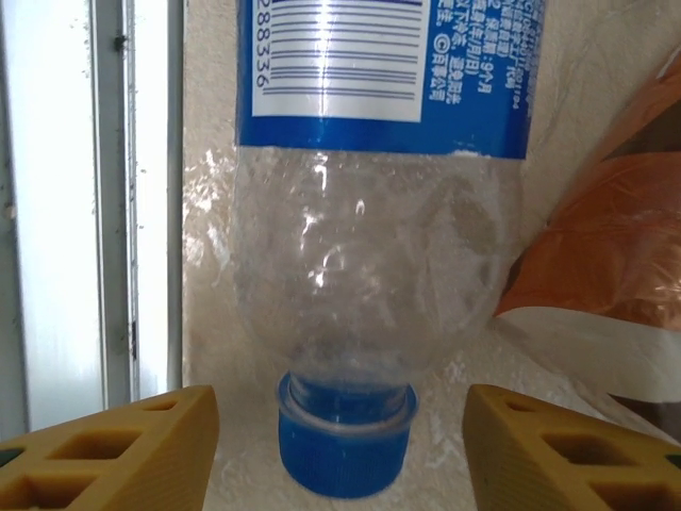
Input: As pictured, are the gripper fingers to the left or the right of the blue label @ (417, 77)?
Output: left
Input: Given the location of the blue label @ (417, 77), what camera-frame translation (left/right, up/down, forward/back) would bring the blue-labelled bottle @ (386, 109) to it? Give it in centimeters.
Output: 0.4 to the right, 0.4 up and 0.1 back
